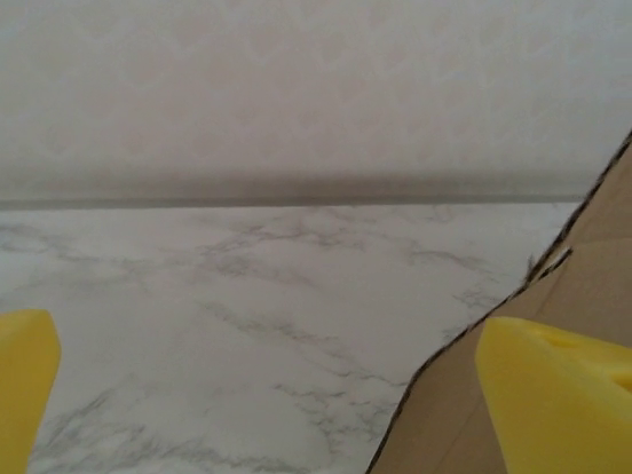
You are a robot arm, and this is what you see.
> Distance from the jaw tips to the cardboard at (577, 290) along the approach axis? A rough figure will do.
3 cm
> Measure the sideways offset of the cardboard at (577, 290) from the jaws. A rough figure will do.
9 cm to the right
